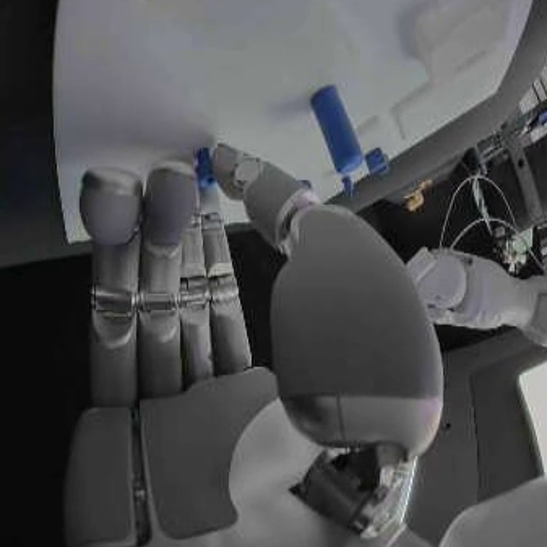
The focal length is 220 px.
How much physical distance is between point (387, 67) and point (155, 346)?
181mm

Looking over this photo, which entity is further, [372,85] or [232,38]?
[372,85]

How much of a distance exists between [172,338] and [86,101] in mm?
83

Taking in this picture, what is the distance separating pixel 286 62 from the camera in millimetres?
79

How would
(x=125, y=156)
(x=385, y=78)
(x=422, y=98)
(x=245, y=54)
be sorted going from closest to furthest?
1. (x=245, y=54)
2. (x=125, y=156)
3. (x=385, y=78)
4. (x=422, y=98)

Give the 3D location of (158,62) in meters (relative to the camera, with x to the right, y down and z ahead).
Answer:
(-0.039, -0.059, 0.054)

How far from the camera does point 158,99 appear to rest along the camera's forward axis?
0.226 ft

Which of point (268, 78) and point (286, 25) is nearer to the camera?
point (286, 25)

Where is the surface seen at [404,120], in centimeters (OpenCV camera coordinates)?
(14.2, -12.3, 18.5)

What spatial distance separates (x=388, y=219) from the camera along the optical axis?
8.352 feet

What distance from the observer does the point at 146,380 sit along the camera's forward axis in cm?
7.6

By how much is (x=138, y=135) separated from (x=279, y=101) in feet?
0.242

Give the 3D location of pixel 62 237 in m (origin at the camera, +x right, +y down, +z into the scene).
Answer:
(-0.206, -0.023, 0.149)

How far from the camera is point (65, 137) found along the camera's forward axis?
58 mm

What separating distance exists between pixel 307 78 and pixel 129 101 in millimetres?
85

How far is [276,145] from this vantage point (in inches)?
5.73

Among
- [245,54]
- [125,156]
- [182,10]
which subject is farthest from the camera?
[125,156]

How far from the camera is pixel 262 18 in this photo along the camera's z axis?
0.056 metres

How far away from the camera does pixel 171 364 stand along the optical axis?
0.081m

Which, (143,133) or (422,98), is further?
(422,98)

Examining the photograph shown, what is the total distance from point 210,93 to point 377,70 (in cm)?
10.8

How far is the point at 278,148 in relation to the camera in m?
0.151

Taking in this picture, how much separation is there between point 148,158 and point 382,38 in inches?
5.55
